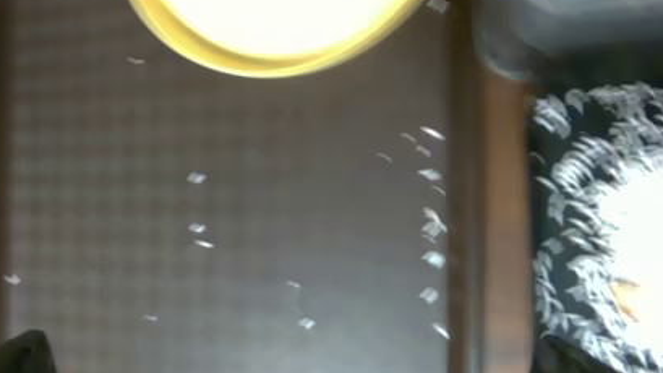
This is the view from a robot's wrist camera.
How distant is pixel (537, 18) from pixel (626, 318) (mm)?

137

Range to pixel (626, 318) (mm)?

243

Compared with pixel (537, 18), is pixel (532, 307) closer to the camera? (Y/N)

N

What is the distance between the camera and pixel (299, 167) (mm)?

278

